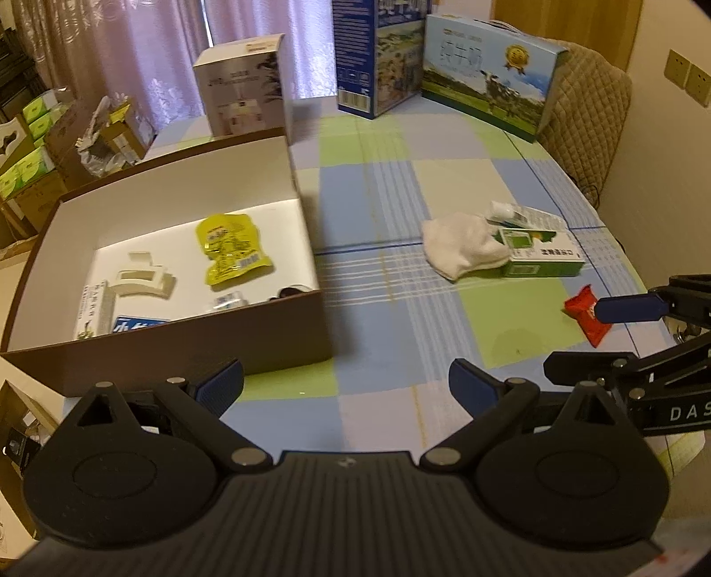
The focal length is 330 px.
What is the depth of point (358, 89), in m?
0.53
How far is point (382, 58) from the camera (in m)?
0.48
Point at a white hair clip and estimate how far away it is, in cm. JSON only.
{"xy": [142, 282], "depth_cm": 32.7}
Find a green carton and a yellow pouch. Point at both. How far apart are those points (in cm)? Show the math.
Green carton: at (540, 258), depth ≈ 33.1 cm
Yellow pouch: at (231, 249), depth ≈ 36.3 cm
Offset in the image plane ≈ 35.2 cm
Depth offset = 36.3 - 33.1 = 3.2 cm
Total distance = √(offset in the image plane² + depth offset²) = √(35.2² + 3.2²) = 35.3 cm
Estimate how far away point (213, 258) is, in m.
0.37
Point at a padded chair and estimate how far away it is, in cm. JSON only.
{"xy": [587, 116], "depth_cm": 62.4}
